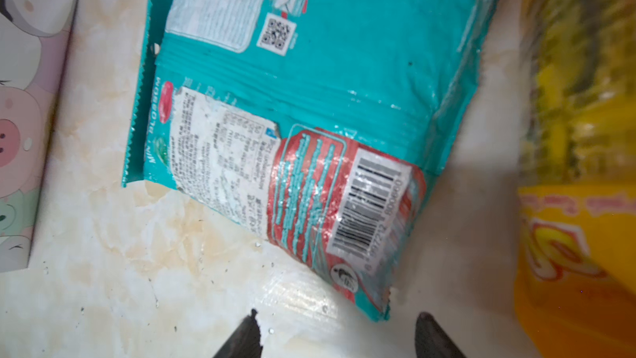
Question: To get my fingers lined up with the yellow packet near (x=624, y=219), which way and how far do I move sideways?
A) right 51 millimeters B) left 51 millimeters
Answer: A) right 51 millimeters

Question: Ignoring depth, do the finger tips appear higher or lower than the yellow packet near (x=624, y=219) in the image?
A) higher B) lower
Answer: B) lower

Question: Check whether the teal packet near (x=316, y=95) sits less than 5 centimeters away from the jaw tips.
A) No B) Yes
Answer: A) No

